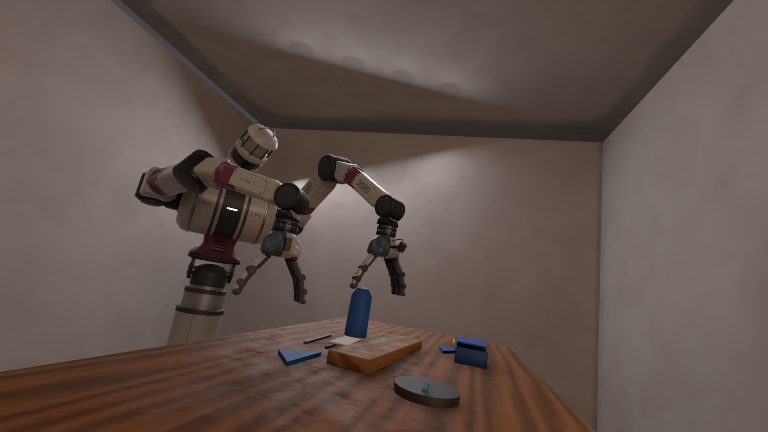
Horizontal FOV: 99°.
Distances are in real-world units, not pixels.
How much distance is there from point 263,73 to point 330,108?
2.250ft

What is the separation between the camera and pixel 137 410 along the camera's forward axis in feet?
1.210

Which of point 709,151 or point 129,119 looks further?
point 129,119

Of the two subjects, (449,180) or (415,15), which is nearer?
(415,15)

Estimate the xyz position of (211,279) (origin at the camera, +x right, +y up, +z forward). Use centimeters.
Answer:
(-63.4, -23.3, 120.2)

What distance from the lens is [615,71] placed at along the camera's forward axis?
220.1 cm

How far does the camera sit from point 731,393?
1.262 m

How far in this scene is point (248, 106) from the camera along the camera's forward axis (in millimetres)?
3525

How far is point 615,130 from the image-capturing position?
258.0 cm

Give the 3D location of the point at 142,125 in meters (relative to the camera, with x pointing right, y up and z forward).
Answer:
(-1.757, 0.658, 2.382)

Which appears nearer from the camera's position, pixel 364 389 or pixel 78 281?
pixel 364 389

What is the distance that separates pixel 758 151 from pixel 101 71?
3.415 m

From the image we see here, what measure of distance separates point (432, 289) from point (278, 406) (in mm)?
2480

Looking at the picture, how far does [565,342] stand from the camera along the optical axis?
99.13 inches

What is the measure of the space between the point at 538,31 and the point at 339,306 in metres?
2.554

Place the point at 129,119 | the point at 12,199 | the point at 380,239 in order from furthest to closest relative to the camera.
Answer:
the point at 129,119 → the point at 12,199 → the point at 380,239

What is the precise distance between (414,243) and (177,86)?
7.687ft

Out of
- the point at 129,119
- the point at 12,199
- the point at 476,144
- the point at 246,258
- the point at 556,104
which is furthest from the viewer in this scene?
the point at 246,258

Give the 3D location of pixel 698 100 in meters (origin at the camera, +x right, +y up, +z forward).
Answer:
(1.572, 0.577, 1.637)

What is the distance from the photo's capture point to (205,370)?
535 mm

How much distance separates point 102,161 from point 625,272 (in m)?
3.535

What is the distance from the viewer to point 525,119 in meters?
2.927

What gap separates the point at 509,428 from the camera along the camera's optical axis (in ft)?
1.637
